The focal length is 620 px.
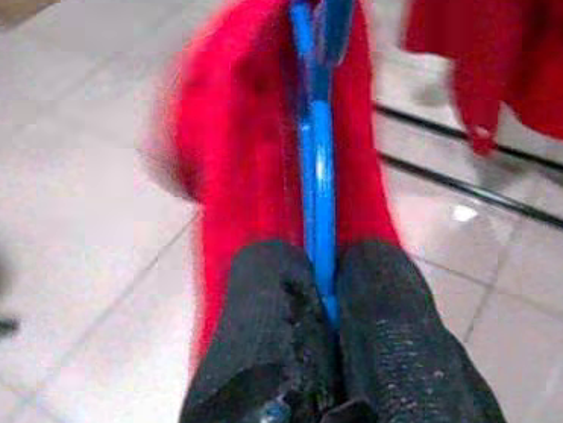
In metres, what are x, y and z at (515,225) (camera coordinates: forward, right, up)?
(1.105, 0.423, -0.025)

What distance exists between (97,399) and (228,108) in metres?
0.914

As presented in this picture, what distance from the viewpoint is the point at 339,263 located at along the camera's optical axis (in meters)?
0.093

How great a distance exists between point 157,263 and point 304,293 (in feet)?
3.488

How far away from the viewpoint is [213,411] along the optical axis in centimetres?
6.1

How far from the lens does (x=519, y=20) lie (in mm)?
879

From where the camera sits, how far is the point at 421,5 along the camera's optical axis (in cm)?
104.9

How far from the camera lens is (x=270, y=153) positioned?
11.9cm

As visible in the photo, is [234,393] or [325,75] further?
[325,75]

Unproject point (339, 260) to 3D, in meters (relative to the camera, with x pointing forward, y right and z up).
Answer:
(0.094, 0.009, -0.007)

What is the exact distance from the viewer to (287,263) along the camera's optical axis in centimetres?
8.2

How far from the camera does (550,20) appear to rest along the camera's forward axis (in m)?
0.884

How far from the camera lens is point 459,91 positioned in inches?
40.18

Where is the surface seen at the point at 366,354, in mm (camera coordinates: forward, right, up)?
(67, 9, -16)

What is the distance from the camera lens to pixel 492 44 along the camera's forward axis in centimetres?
91.5

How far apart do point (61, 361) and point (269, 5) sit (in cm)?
97.4

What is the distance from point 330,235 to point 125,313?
3.278 feet

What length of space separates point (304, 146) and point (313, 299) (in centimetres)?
4.2

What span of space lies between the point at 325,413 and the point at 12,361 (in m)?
1.052

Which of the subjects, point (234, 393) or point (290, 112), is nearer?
point (234, 393)
